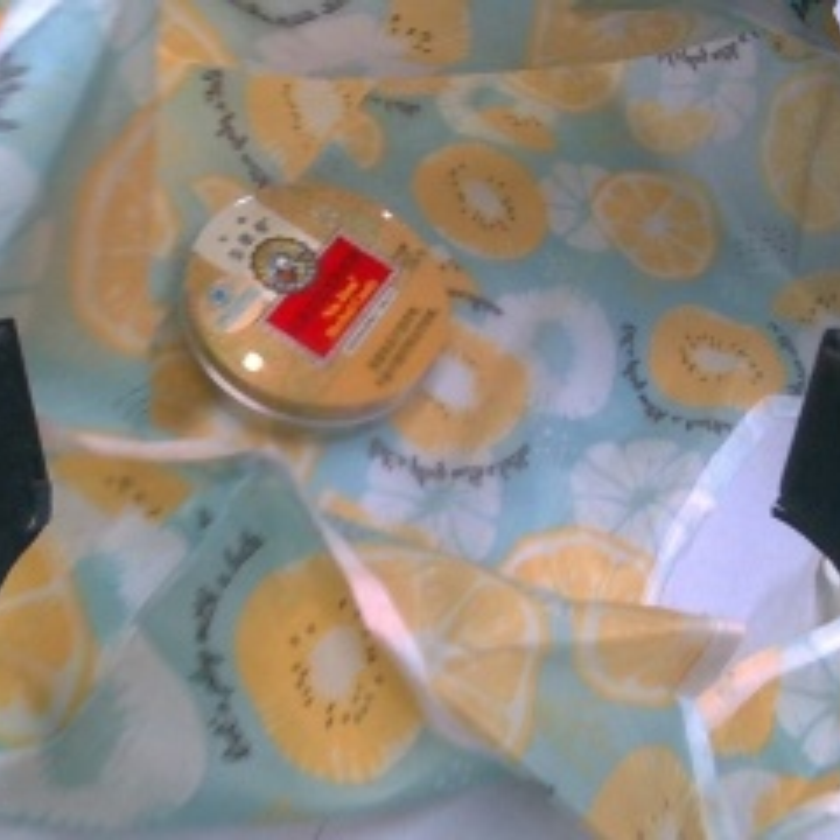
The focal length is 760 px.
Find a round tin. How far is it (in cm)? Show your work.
Location: (320, 306)
Edge pixels: (220, 213), (401, 394)
Span in pixels = sqrt((401 - 220)^2 + (394 - 213)^2) = 256 px
Physical span: about 6.9 cm
Depth = focal length * physical span / span in pixels = 760 * 6.9 / 256 = 20.5 cm
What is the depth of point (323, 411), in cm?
18.7
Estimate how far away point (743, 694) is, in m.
0.199
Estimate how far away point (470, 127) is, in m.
0.272
